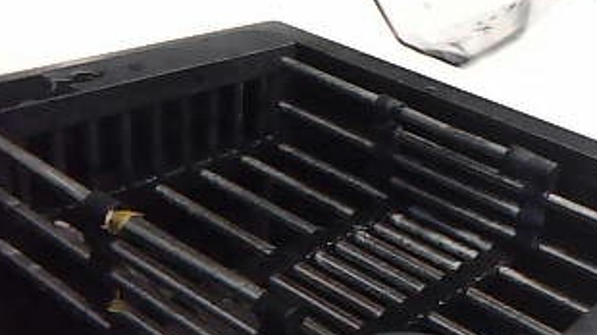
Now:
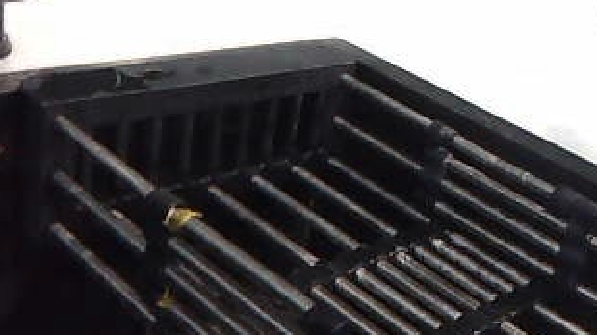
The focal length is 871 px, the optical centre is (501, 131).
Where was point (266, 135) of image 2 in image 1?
[210, 128]
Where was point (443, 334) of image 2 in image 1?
[408, 307]
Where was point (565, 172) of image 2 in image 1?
[517, 132]
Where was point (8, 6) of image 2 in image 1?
out of view
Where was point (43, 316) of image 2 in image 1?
out of view
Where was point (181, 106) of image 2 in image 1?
[116, 107]
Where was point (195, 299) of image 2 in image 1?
[146, 301]
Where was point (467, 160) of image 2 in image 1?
[417, 131]
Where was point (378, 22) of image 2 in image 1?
[316, 1]
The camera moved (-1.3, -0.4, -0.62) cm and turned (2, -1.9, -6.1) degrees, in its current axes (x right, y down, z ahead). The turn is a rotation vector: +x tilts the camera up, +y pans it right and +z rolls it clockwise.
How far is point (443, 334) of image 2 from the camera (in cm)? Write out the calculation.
Same point in image 1: (408, 307)
Lens distortion: small
Corrected for the turn = (408, 307) rotated by (-2, 1.9, 6.1) degrees = (417, 329)
Shift in x = 417 − 443 = -26 px
Pixels from centre = 417 − 501 = -84 px
Depth = (focal length × move right − pixels from centre × move ahead) / shift = (871 × (-1.3) − (-84) × (-0.62)) / (-26) = (-1132.3 − 52.08) / (-26) = -1184.38 / (-26) = 45.6 cm
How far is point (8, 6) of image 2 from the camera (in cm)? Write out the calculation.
Same point in image 1: out of view, so can't triangulate
Estimated depth ≈ 56.7 cm
